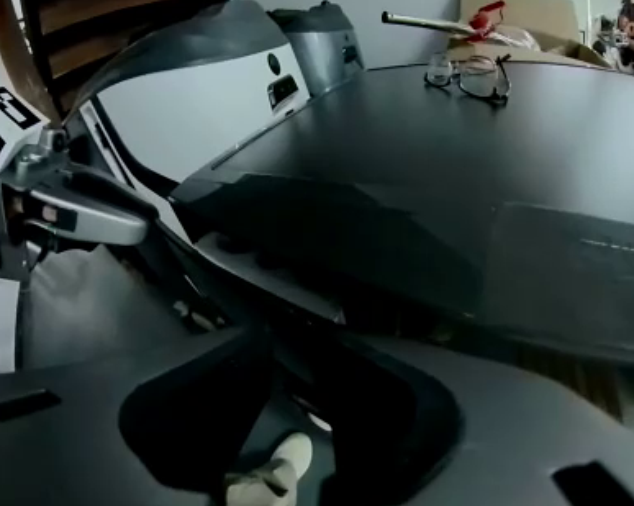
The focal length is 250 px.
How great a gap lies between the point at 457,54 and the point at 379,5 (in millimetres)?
858

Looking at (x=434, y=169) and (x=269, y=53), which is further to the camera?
(x=269, y=53)

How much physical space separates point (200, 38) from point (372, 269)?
47.7cm

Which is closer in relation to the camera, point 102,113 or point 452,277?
point 452,277

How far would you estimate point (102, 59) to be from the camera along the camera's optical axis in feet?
2.549

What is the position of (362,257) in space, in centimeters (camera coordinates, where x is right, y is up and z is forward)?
(2.1, -0.3, 11.6)

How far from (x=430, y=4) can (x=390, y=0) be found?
0.207 metres

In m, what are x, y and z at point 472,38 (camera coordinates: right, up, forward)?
(0.454, 0.565, 0.463)

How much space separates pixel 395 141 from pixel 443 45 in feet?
4.548

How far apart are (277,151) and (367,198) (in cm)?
11.1

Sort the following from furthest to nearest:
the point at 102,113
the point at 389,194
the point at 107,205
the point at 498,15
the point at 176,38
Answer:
the point at 498,15 > the point at 102,113 > the point at 176,38 > the point at 107,205 > the point at 389,194

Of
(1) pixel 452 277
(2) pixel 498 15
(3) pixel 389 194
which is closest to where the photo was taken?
(1) pixel 452 277

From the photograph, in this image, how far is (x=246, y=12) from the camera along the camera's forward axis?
355mm

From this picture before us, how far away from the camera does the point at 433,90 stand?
234 millimetres

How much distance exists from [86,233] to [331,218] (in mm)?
191

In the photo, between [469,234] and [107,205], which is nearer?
[469,234]

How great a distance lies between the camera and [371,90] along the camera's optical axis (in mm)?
290

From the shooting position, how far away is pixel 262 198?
15.1 cm

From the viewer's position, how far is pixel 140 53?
0.941 feet

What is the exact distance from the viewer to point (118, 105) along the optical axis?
0.337 metres

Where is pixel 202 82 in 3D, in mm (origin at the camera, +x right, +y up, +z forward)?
(-199, 287, 332)

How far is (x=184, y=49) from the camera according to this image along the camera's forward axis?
293 mm

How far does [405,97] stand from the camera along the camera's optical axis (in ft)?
0.773
